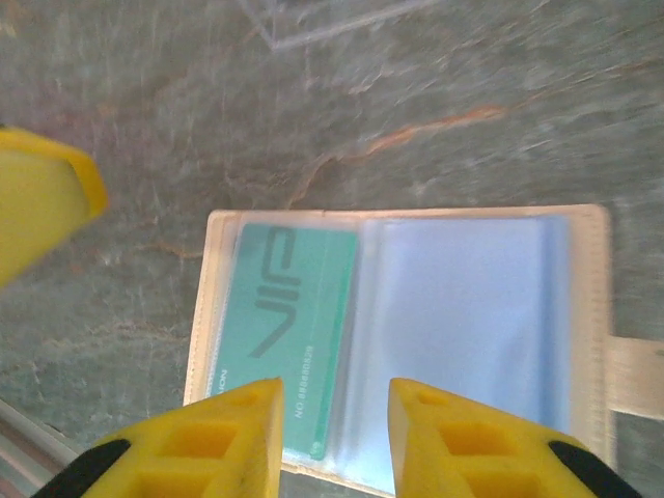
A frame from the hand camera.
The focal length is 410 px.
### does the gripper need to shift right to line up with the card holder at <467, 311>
yes

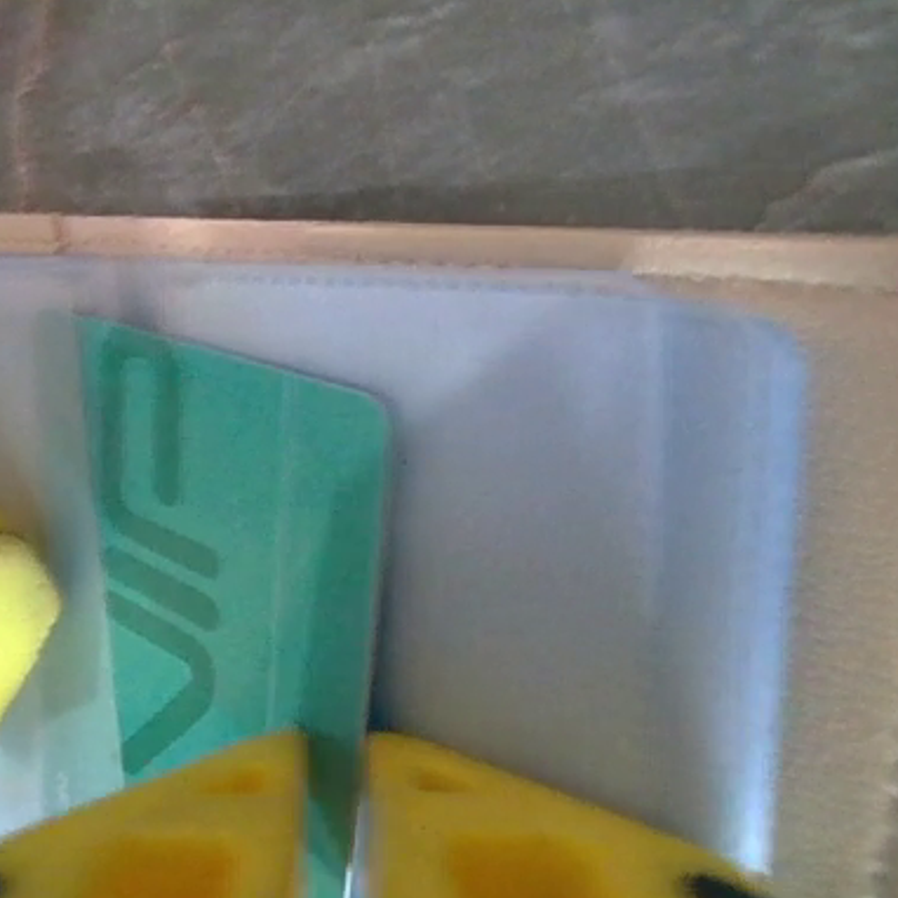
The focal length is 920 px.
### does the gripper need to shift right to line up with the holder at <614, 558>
yes

